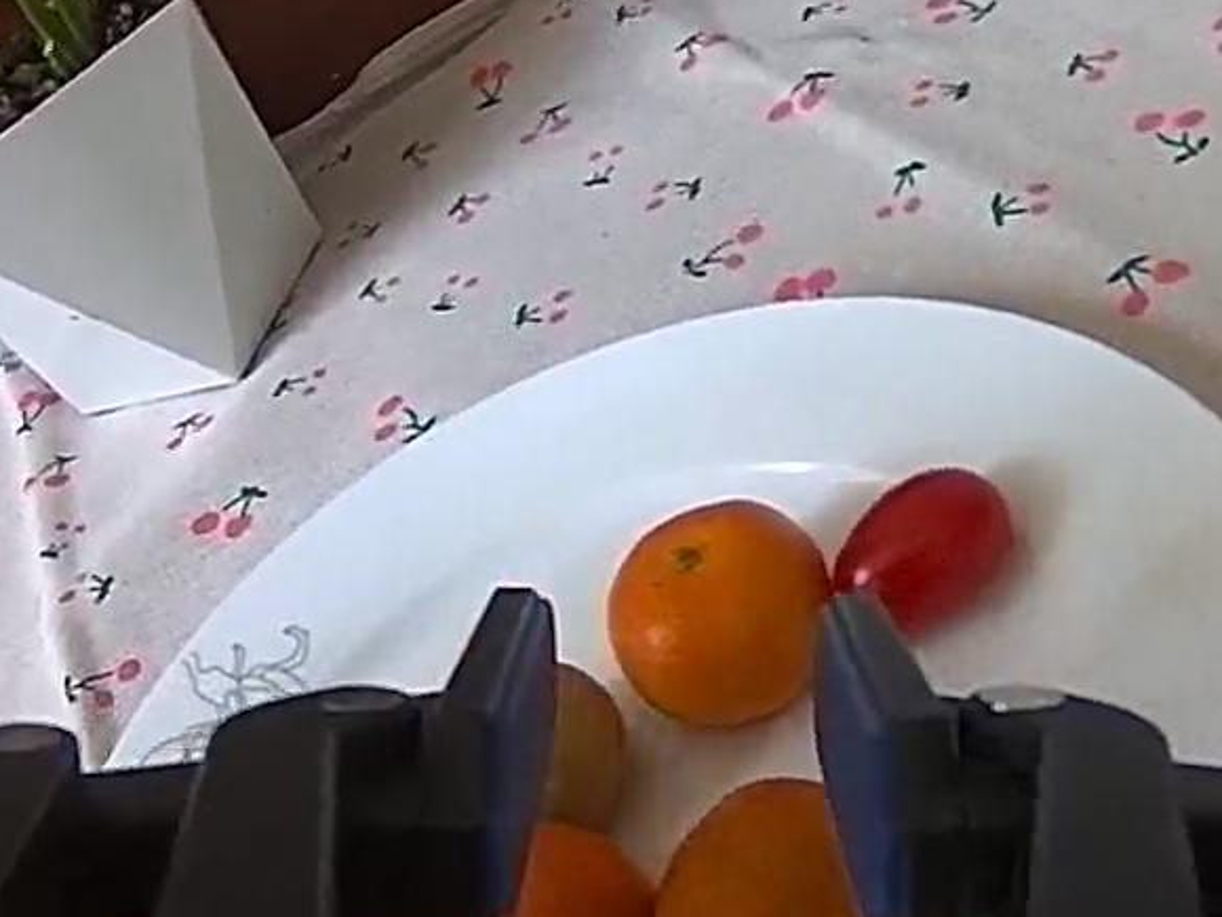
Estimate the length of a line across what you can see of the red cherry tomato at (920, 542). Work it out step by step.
Physical size ≈ 2.1 cm
Edge pixels: (872, 502), (987, 598)
Size in pixels = √((987 − 872)² + (598 − 502)²) = 150 px
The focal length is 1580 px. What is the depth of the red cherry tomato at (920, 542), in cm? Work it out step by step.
Depth = focal length × physical size ÷ size in pixels = 1580 × 2.1 ÷ 150 = 22.1 cm
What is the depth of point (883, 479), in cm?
24.3
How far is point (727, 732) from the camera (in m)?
0.221
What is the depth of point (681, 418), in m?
0.268
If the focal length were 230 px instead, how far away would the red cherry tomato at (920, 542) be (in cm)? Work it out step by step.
Depth = focal length × physical size ÷ size in pixels = 230 × 2.1 ÷ 150 = 3.2 cm
